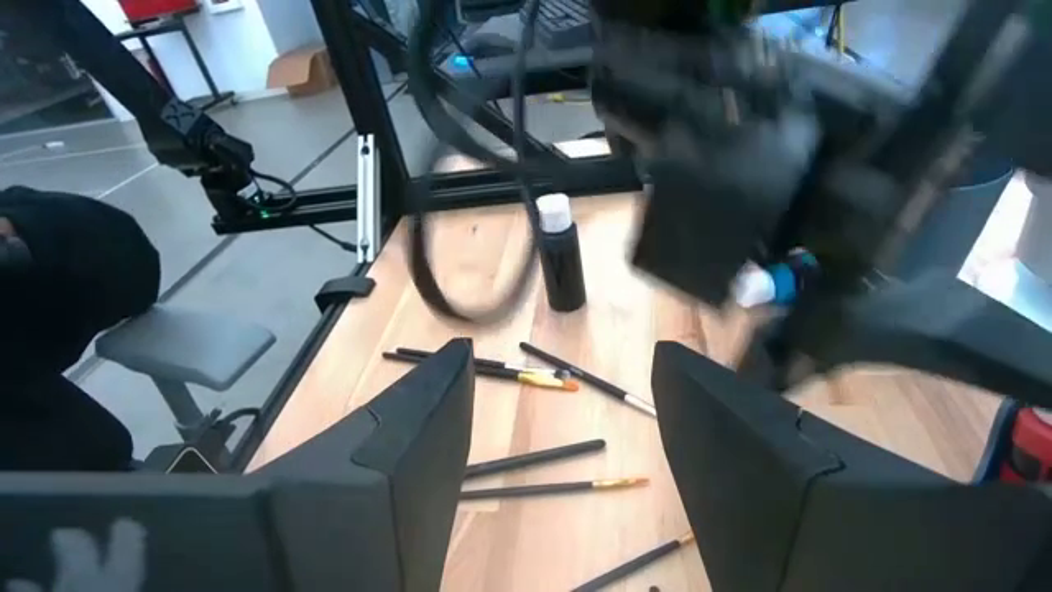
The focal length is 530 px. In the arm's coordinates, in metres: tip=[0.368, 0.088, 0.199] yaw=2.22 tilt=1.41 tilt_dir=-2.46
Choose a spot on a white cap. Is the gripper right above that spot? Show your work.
White cap: pixel (553, 204)
Spot straight below the gripper: below the picture
Gap right in the picture ~ -0.001 m
Gap up in the picture ~ 0.311 m
Picture right, in the arm's axes = (cos(yaw), sin(yaw)) = (cos(2.22), sin(2.22)) = (-0.605, 0.797)
Picture up, in the arm's axes = (-sin(yaw), cos(yaw)) = (-0.797, -0.605)
Move = gap right * picture right + gap up * picture up = -0.001 * (-0.605, 0.797) + 0.311 * (-0.797, -0.605) = (-0.247, -0.189) m
Target = tip + move = (0.368, 0.088) + (-0.247, -0.189) = (0.121, -0.101) m
Length of the move = sqrt((-0.247)**2 + (-0.189)**2) = 0.311 m
Lined up (within 0.02 m)? 0.311 >= 0.02, so no
